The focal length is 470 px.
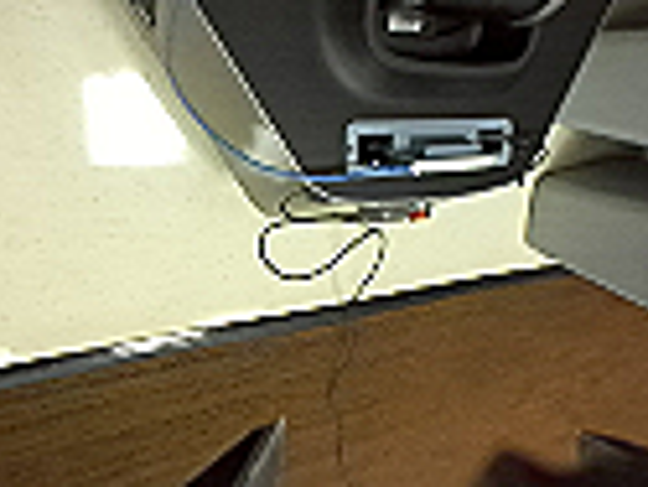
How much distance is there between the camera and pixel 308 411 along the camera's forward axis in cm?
103.0

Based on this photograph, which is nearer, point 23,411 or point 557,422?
point 23,411

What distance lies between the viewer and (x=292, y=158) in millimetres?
422

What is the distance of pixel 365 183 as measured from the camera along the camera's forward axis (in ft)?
1.506

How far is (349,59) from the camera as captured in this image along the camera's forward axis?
1.371ft

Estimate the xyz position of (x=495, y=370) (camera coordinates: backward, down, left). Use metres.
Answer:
(-1.290, 0.356, -0.479)

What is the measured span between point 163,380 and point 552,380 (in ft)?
3.878

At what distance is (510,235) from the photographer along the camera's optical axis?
1.127 m

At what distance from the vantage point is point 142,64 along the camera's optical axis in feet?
2.211

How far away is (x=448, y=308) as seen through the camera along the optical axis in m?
1.110

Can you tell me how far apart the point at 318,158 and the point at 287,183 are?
8.3 centimetres

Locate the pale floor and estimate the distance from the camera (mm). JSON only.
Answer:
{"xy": [132, 116], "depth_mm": 692}

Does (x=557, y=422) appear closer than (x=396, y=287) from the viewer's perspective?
No

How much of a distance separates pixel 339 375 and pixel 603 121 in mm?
763

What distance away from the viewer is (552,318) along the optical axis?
1320 millimetres

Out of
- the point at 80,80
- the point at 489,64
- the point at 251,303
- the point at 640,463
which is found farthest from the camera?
the point at 251,303

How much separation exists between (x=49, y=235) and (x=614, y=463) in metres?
0.762

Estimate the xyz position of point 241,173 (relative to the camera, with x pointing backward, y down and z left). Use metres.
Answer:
(-0.550, -0.081, 0.095)
